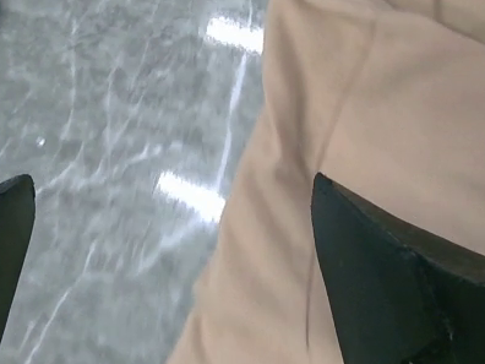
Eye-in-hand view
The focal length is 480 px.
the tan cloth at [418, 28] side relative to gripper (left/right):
Right.
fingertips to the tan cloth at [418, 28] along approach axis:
9.2 centimetres.
